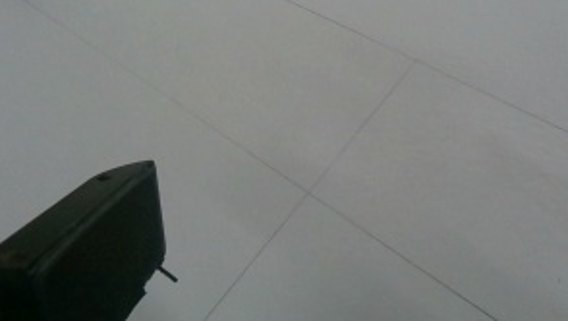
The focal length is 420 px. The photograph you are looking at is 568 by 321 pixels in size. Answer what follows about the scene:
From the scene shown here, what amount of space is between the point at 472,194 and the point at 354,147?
0.191 ft

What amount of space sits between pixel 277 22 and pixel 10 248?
21.1 cm

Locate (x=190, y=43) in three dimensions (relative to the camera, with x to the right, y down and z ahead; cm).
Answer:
(-5.5, -7.0, 25.7)

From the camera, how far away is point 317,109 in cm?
21.7

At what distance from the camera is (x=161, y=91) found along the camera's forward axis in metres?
0.244

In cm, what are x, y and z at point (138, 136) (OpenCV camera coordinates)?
(-7.7, -1.3, 23.3)

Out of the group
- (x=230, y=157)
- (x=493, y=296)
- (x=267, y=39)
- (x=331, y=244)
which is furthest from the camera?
(x=267, y=39)

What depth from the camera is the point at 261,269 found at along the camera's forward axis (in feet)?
0.608

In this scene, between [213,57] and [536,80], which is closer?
[536,80]

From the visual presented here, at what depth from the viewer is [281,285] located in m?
0.180

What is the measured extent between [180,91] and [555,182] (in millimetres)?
195

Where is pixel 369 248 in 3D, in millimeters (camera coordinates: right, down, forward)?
(37, 38, 179)

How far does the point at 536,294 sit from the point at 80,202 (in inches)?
6.37

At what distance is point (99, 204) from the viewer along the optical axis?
7.7 cm

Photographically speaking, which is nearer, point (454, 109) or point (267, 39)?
point (454, 109)

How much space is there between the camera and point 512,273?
16.1cm

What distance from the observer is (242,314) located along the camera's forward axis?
0.585ft

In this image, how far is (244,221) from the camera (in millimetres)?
197

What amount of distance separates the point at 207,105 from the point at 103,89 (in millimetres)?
67

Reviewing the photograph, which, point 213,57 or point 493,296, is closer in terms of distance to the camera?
point 493,296

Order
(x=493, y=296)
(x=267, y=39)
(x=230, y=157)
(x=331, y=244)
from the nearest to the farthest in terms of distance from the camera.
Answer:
(x=493, y=296) < (x=331, y=244) < (x=230, y=157) < (x=267, y=39)

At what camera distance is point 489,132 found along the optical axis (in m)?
0.191

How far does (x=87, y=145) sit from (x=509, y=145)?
21.5 cm
